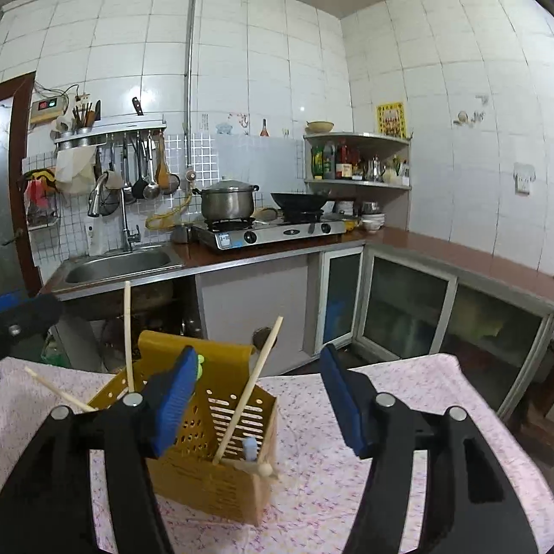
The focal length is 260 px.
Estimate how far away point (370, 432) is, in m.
0.066
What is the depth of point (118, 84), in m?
0.960
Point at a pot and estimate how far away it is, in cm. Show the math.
Location: (229, 199)
Edges: (225, 180), (228, 219)
Apparent span = sqrt((228 - 225)^2 + (219 - 180)^2) = 39 px
Real span ≈ 17.1 cm
Distance from the camera = focal length * real span / apparent span = 260 * 17.1 / 39 = 114.0 cm
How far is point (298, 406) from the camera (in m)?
0.321
